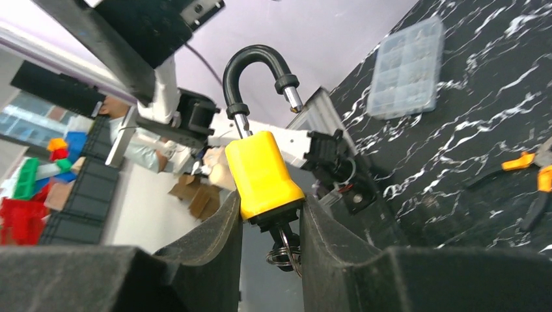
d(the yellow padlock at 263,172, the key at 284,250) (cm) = 3.6
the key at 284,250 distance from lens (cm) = 12.4
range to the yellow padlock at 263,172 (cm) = 11.8
